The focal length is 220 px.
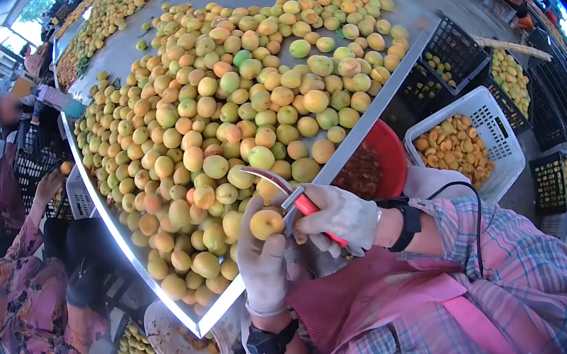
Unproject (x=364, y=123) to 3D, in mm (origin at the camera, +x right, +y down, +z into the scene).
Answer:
(147, -99, 376)

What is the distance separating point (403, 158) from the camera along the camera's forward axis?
0.547 m

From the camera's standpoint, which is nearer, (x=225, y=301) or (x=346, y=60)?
(x=225, y=301)

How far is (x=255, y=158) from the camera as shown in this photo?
36.4 centimetres

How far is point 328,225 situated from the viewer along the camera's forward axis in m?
0.241

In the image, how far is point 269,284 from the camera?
0.251m

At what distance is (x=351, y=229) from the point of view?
235mm

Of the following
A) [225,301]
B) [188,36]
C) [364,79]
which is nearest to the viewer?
[225,301]

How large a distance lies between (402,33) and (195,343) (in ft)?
3.840

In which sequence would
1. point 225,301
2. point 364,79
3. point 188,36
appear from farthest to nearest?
point 188,36, point 364,79, point 225,301

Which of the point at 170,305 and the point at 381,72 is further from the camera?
the point at 381,72

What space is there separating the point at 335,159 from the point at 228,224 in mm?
211

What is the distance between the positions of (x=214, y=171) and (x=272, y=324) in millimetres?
266

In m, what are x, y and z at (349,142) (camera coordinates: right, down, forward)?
(0.115, -0.062, 0.371)

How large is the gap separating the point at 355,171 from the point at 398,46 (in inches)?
16.17

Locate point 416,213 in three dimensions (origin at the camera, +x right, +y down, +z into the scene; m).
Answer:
(0.164, 0.042, 0.234)

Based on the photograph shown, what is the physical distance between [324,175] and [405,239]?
169 mm

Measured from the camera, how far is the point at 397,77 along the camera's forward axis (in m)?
0.389

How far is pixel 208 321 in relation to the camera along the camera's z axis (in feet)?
1.112

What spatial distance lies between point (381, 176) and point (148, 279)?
0.719 metres

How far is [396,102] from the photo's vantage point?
83.3 centimetres

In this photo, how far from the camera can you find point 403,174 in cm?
55.1
